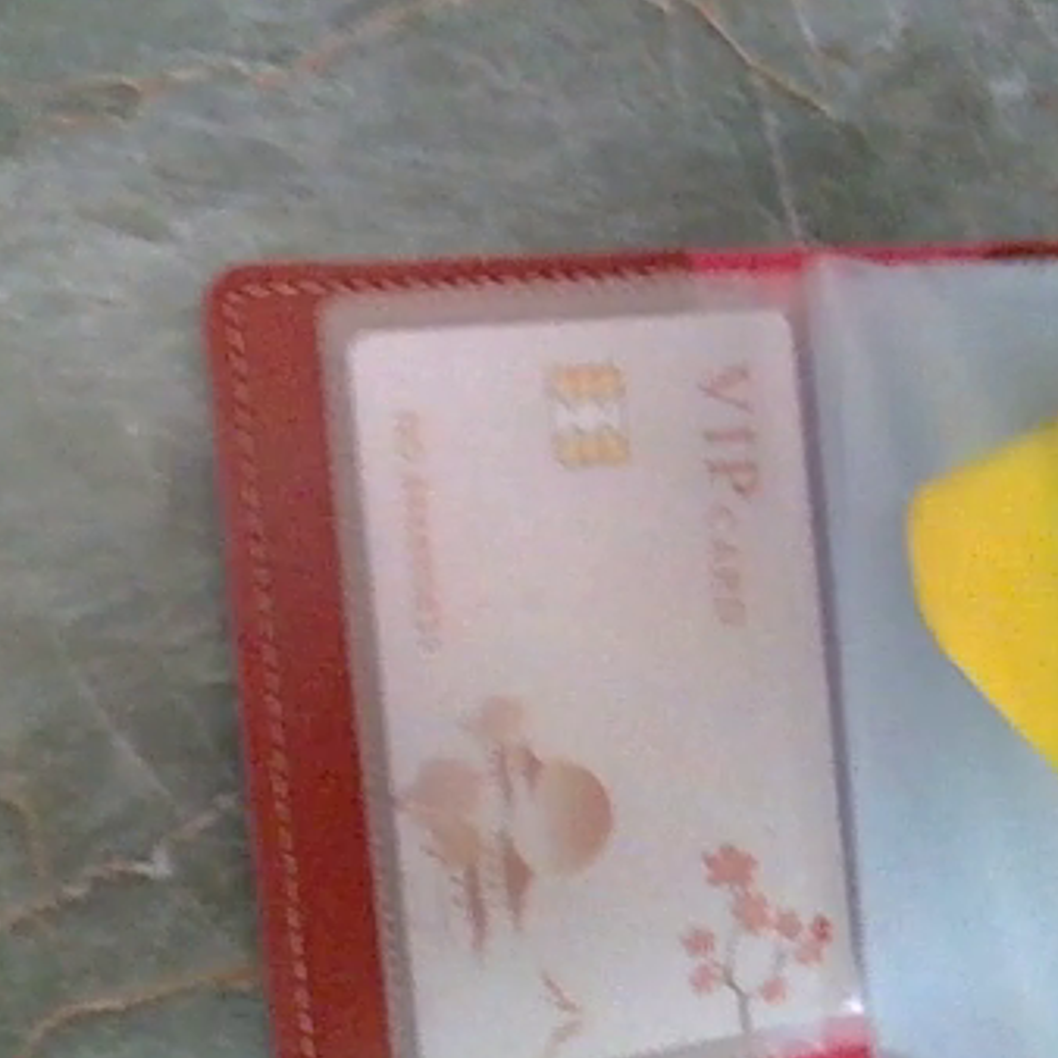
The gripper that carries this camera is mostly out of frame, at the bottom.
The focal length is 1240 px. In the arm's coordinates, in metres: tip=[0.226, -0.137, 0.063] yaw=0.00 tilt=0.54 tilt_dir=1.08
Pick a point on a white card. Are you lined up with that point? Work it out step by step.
White card: at (580, 508)
Going straight down, the gripper lands at: (404, 871)
Error right in the picture ≈ 0.022 m
Error up in the picture ≈ 0.041 m
Picture right, in the arm's axes = (cos(yaw), sin(yaw)) = (cos(0.00), sin(0.00)) = (1.000, 0.000)
Picture up, in the arm's axes = (-sin(yaw), cos(yaw)) = (0.000, 1.000)
Move = error right × picture right + error up × picture up = 0.022 × (1.000, 0.000) + 0.041 × (0.000, 1.000) = (0.022, 0.041) m
Goal = tip + move = (0.226, -0.137) + (0.022, 0.041) = (0.248, -0.096) m
Distance to move = √(0.022² + 0.041²) = 0.047 m
Lined up (within 0.02 m)? 0.047 ≥ 0.02, so no
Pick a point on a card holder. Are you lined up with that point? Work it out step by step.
Card holder: at (615, 796)
Going straight down, the gripper lands at: (404, 871)
Error right in the picture ≈ 0.026 m
Error up in the picture ≈ 0.007 m
Picture right, in the arm's axes = (cos(yaw), sin(yaw)) = (cos(0.00), sin(0.00)) = (1.000, 0.000)
Picture up, in the arm's axes = (-sin(yaw), cos(yaw)) = (0.000, 1.000)
Move = error right × picture right + error up × picture up = 0.026 × (1.000, 0.000) + 0.007 × (0.000, 1.000) = (0.026, 0.007) m
Goal = tip + move = (0.226, -0.137) + (0.026, 0.007) = (0.252, -0.130) m
Distance to move = √(0.026² + 0.007²) = 0.027 m
Lined up (within 0.02 m)? 0.027 ≥ 0.02, so no
